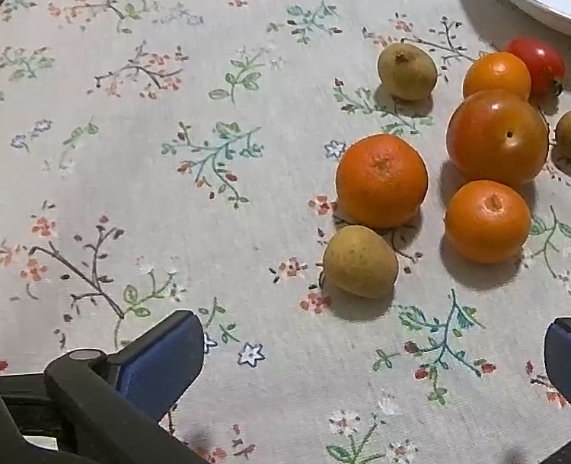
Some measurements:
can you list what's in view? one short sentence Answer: there are several orange fruits, a few yellow-brown round items, a small red fruit, part of a white dish, a floral cloth and dark gripper fingers.
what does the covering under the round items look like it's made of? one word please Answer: fabric
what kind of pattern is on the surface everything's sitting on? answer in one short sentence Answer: it has small flowers and leafy sprigs in red, green, blue and brown on a pale background.
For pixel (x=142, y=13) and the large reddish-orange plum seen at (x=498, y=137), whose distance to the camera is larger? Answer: pixel (x=142, y=13)
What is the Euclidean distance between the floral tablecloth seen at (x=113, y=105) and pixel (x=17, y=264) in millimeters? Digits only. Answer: 98
